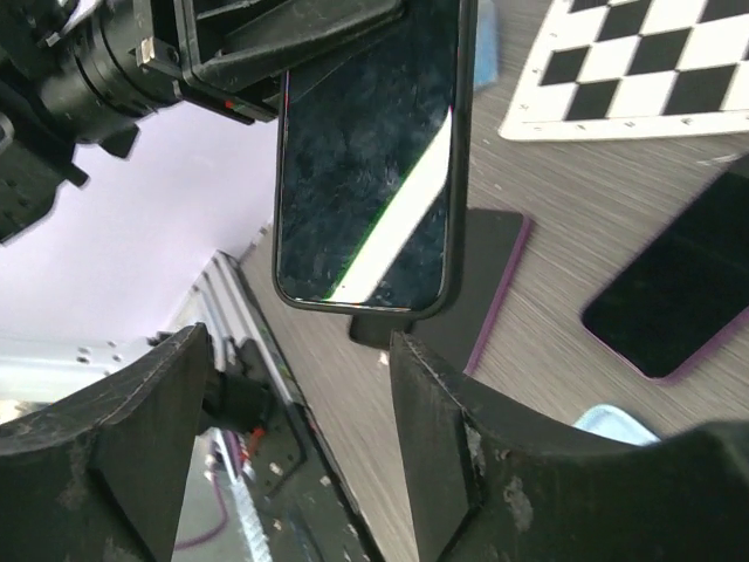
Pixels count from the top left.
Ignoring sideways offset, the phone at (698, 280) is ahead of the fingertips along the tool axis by 4.5 in.
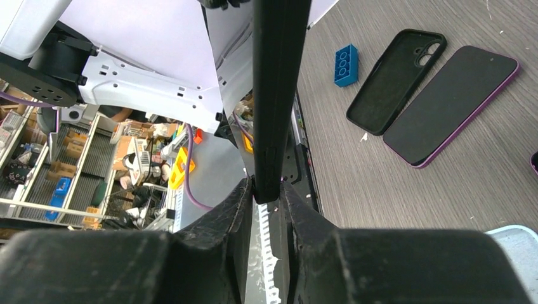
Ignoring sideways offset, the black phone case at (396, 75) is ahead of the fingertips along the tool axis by 9.6 in.
